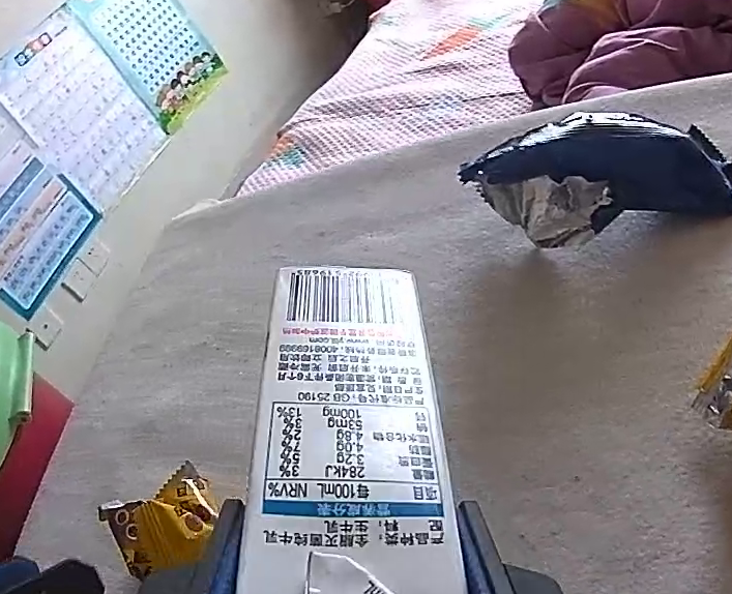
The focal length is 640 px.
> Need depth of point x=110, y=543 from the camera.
about 10.7 inches
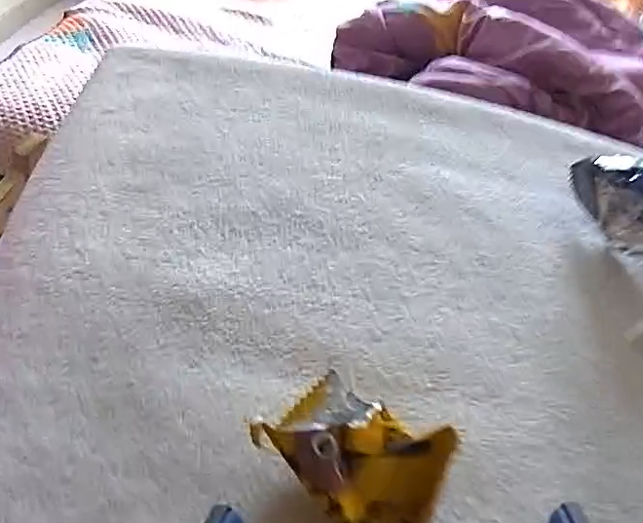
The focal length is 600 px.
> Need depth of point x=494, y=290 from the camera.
about 9.7 inches
